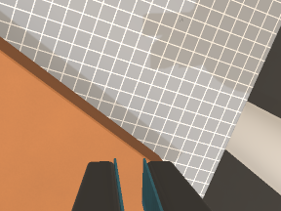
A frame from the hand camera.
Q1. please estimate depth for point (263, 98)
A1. 71cm

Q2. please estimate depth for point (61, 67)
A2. 19cm

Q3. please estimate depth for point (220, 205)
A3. 74cm

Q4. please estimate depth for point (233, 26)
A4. 22cm

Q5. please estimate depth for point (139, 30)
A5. 20cm

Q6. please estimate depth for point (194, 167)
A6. 24cm

